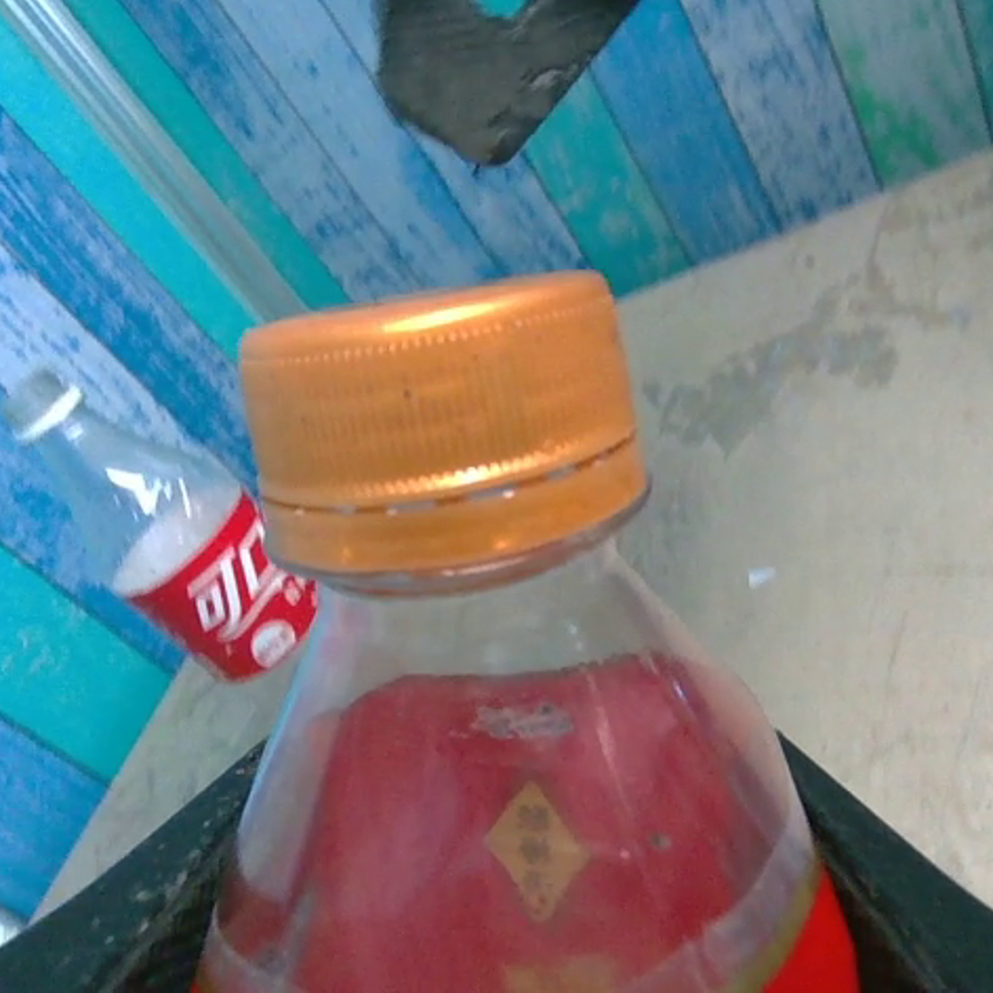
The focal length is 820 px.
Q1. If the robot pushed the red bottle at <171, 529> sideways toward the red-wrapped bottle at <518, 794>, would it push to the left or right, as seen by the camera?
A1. Right.

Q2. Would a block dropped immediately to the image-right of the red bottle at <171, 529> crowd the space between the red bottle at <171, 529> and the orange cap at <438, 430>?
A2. Yes.

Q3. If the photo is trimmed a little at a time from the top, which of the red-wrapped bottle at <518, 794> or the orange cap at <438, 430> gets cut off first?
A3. The orange cap.

